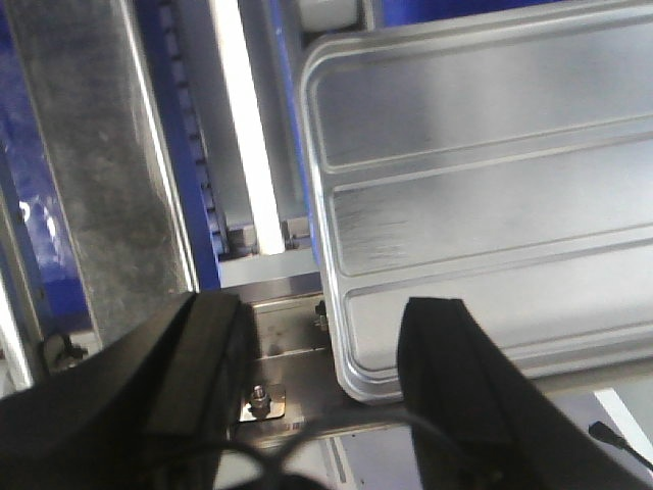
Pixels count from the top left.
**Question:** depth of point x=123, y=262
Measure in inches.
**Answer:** ~7.7 inches

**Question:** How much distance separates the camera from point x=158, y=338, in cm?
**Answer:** ~9.2 centimetres

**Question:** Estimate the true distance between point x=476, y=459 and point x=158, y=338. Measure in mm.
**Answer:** ~56 millimetres

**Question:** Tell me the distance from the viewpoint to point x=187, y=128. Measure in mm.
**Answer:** ~204 millimetres

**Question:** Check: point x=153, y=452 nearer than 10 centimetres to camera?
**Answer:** yes

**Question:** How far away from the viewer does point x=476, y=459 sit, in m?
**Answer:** ~0.070 metres

